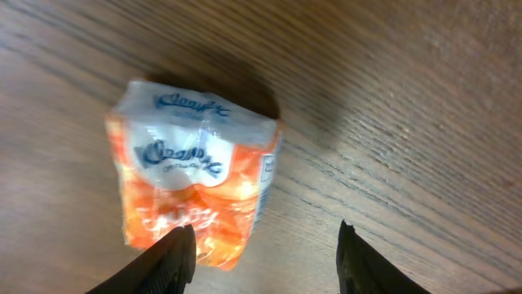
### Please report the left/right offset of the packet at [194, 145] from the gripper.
20 millimeters left.

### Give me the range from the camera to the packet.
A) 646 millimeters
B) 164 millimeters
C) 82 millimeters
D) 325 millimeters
C)

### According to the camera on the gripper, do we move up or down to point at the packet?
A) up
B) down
A)

